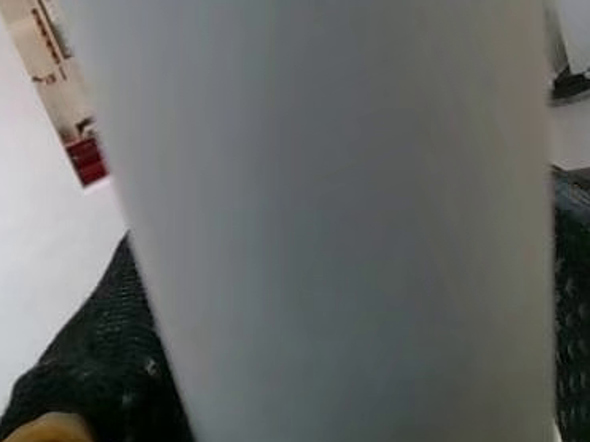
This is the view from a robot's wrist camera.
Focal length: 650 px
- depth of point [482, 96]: 6 centimeters
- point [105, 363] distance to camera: 6 centimeters
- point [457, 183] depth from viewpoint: 6 centimeters
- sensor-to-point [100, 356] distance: 6 centimeters
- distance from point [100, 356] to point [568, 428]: 5 centimeters
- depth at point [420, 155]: 6 centimeters
